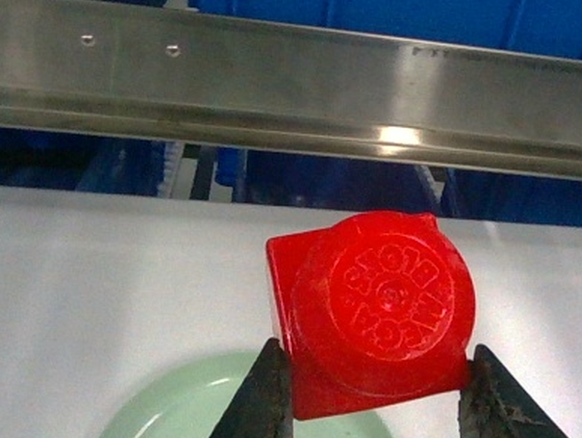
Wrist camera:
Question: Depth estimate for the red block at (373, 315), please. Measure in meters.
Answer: 0.092 meters

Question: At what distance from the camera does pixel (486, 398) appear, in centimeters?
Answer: 8.4 centimeters

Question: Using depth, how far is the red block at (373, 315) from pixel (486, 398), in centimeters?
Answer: 2.0 centimeters

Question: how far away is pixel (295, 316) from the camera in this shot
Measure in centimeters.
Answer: 9.4 centimeters

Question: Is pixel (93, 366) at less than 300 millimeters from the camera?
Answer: no

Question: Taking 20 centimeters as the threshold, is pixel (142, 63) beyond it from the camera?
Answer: yes

